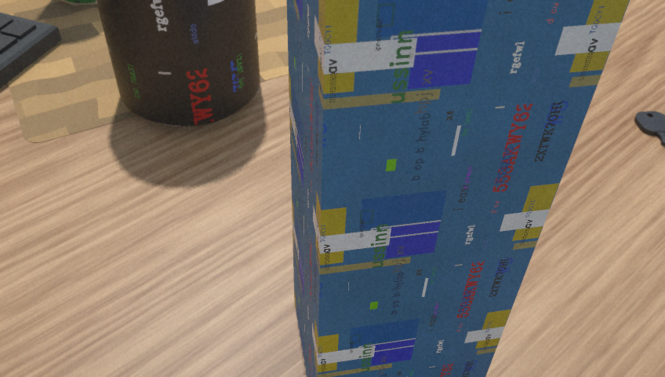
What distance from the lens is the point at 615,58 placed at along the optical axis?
1.512ft

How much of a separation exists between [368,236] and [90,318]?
174 mm

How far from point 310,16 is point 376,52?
21mm

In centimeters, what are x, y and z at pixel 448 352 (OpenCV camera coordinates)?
(4.2, 5.9, 23.1)

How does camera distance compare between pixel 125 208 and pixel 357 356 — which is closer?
pixel 357 356

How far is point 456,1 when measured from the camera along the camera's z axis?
0.427 ft

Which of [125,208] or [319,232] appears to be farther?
[125,208]

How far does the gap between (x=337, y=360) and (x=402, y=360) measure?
2.5 cm

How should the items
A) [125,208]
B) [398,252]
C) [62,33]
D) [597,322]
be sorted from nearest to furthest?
[398,252]
[597,322]
[125,208]
[62,33]

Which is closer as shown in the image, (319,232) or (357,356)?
(319,232)

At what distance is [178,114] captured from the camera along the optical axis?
14.89 inches

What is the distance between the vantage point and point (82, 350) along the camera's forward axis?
28.2 cm

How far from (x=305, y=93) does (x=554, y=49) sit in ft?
0.211

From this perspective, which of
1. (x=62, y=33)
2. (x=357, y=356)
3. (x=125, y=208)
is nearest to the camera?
(x=357, y=356)

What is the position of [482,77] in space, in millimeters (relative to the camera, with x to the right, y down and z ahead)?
(34, -25, 145)

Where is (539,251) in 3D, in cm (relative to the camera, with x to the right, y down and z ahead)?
(10.7, 3.2, 32.9)

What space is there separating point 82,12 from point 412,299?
0.394m

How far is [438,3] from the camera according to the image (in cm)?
13.0

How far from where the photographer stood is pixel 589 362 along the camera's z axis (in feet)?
0.933

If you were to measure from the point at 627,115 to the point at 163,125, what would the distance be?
295mm

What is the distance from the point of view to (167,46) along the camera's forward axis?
0.346 metres

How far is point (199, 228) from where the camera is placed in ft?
1.098

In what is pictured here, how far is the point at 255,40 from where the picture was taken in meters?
0.387
